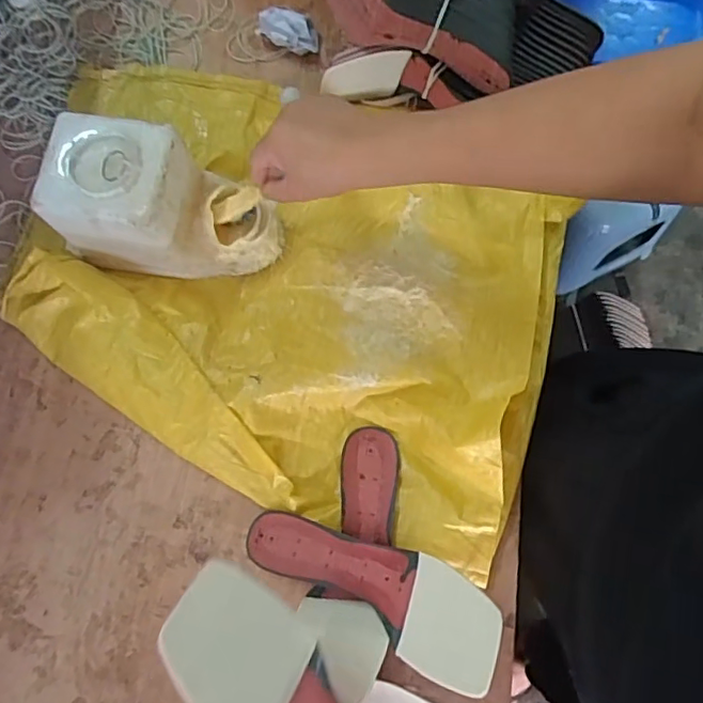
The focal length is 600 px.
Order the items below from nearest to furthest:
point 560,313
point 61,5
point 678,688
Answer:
point 678,688 → point 61,5 → point 560,313

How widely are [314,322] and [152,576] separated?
11.35 inches

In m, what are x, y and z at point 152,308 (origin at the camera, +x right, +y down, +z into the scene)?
(-0.202, -0.044, 0.607)

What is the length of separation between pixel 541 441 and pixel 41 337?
516mm

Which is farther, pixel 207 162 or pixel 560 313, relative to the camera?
pixel 560 313

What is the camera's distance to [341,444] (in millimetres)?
589

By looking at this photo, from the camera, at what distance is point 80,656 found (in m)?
0.552

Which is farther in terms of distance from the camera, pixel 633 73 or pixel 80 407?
pixel 80 407

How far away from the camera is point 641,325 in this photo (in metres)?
1.253

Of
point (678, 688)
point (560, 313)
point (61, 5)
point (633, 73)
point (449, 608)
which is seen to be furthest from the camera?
point (560, 313)

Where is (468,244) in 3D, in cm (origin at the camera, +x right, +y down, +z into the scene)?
(12.2, -11.2, 62.8)

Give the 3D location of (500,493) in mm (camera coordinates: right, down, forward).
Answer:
(137, 130, 551)

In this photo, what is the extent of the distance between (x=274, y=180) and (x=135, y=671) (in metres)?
0.460

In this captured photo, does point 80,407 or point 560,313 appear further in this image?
point 560,313

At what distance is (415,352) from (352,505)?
0.161 metres

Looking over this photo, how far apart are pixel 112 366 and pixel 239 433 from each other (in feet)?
0.466

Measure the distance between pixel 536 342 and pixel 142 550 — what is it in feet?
1.433

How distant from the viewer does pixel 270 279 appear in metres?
0.624

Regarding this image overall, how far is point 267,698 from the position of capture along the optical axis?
1.222 ft

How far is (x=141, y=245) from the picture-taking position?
570 millimetres

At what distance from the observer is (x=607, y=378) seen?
57.5 cm

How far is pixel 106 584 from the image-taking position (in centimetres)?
56.8

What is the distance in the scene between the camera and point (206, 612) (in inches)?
15.26
